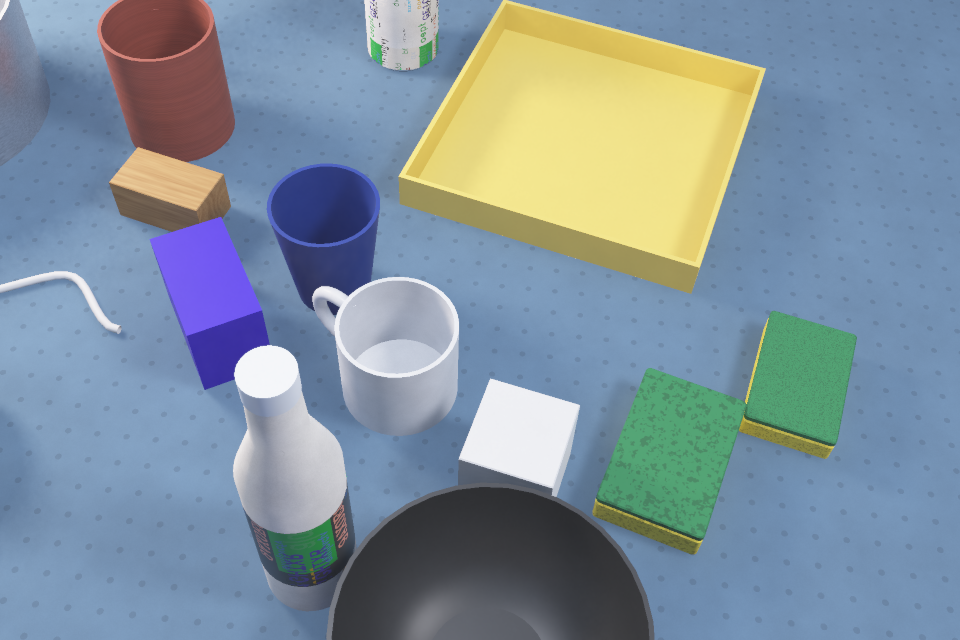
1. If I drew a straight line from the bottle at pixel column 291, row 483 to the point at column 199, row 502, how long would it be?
It comes to 193 mm.
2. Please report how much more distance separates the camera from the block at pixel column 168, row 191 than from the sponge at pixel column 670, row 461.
Roughly 116 mm.
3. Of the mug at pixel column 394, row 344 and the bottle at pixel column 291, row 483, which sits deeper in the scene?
That's the mug.
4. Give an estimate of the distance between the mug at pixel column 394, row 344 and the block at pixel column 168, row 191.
Approximately 219 mm.
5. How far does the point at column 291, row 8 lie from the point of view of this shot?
It's roughly 1031 mm from the lens.
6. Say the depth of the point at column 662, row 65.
I'd say 983 mm.
